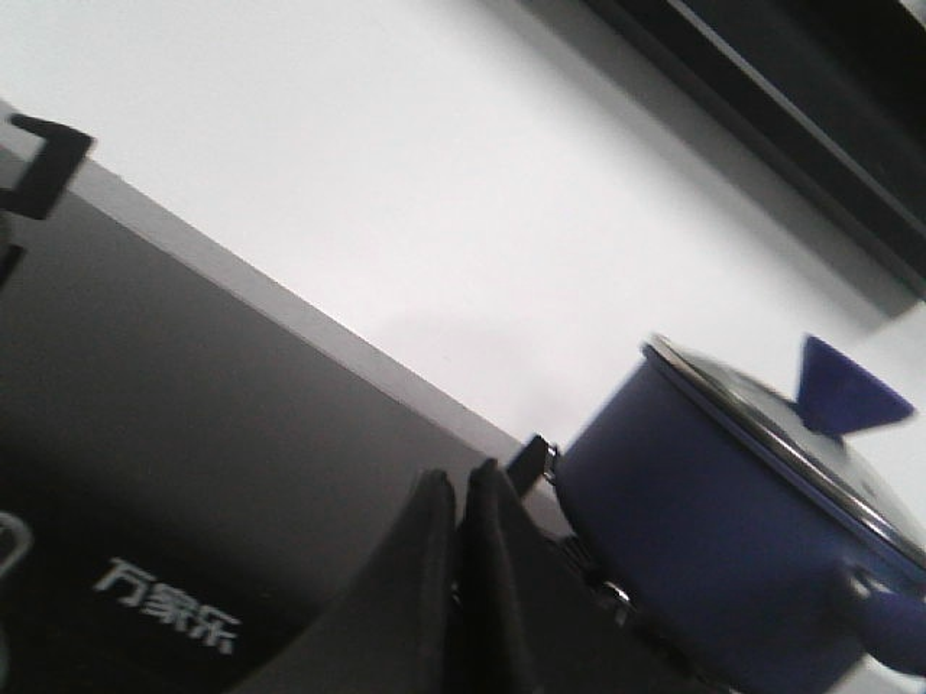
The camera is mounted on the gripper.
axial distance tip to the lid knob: 18.9 centimetres
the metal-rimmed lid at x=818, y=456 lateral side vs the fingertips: right
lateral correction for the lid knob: right 17.1 centimetres
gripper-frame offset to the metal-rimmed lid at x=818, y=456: right 14.0 centimetres; down 7.6 centimetres; forward 14.3 centimetres
